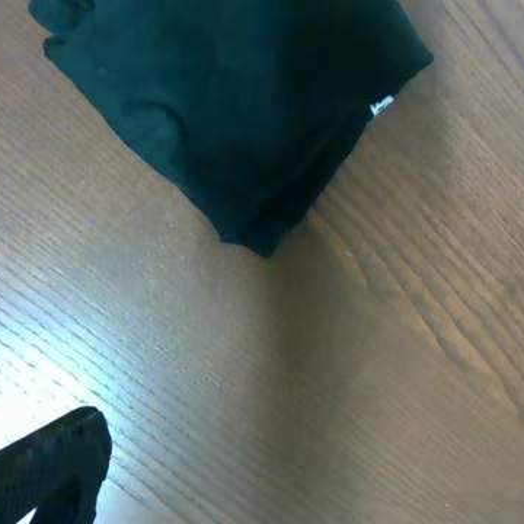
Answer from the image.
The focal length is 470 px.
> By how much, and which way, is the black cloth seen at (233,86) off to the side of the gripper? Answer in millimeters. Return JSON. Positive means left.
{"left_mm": 52}
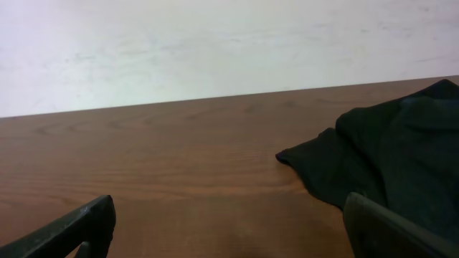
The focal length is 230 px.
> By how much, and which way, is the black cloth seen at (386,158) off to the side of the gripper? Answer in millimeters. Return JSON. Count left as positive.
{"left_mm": -207}
